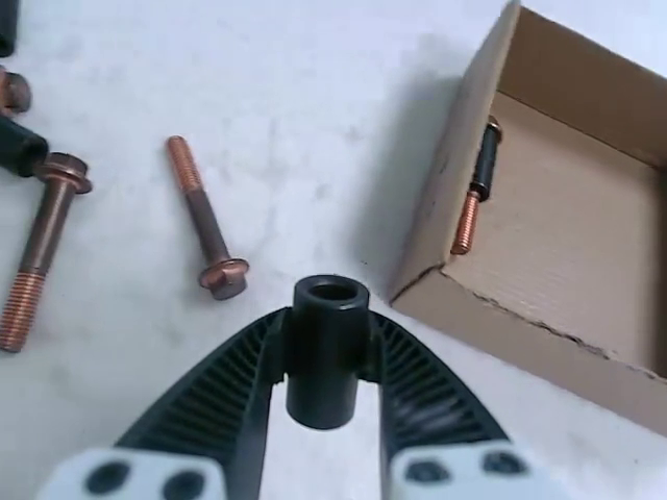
The distance between the lens and the black sleeve at pixel column 325, row 359 is 4.6 inches.
Between the point at column 361, row 315 and the point at column 29, row 302, the greater distance from the camera belongs to the point at column 29, row 302.
From the camera's viewpoint, the farther of the point at column 587, row 118 and the point at column 151, row 360 is the point at column 587, row 118.
